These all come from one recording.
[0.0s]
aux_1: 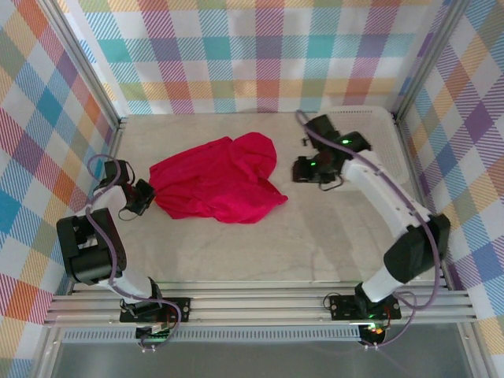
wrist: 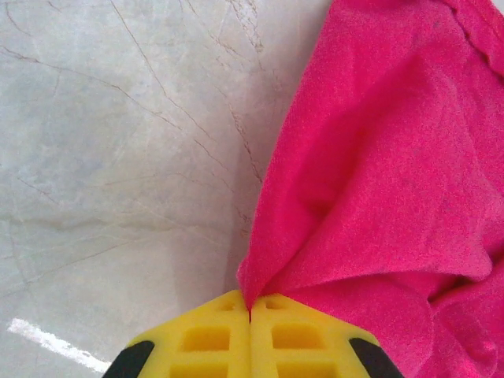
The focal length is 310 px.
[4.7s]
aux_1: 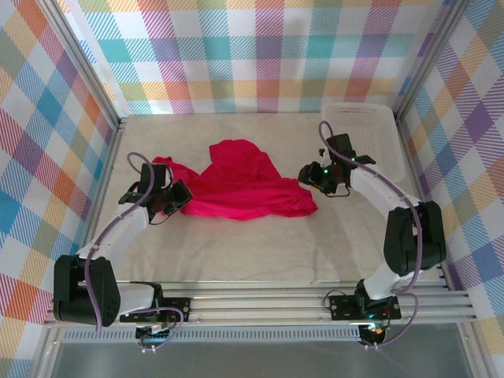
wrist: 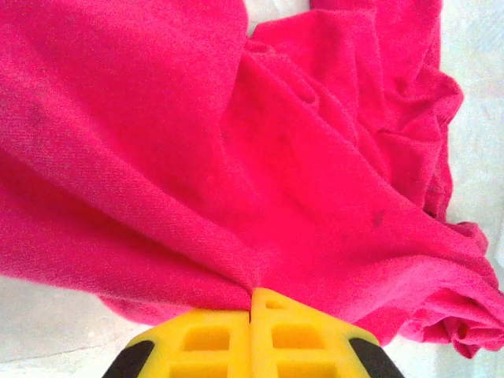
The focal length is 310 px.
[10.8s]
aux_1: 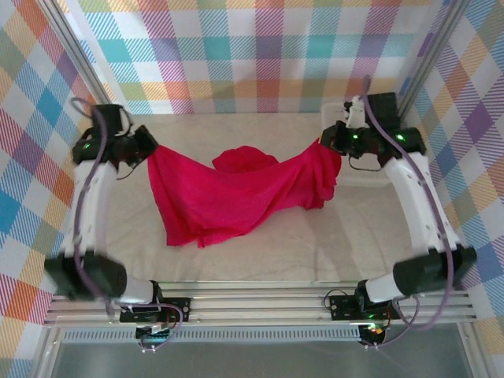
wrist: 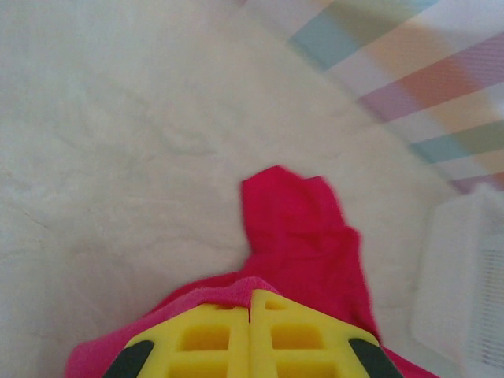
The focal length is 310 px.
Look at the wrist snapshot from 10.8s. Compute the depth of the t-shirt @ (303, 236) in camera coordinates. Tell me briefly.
Close to 45.1 cm.
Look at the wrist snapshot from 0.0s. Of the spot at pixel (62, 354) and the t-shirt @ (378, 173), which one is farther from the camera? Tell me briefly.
The t-shirt @ (378, 173) is the more distant one.
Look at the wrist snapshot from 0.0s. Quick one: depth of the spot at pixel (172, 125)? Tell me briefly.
About 11.1 cm from the camera.
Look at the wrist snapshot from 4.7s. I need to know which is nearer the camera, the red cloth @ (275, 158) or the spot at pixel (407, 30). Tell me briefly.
Looks like the red cloth @ (275, 158).
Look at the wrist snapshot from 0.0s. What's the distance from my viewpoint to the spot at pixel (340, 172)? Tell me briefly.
Its depth is about 13.7 cm.
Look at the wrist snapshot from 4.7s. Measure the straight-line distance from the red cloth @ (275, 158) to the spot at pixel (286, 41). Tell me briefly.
approx 8.5 cm
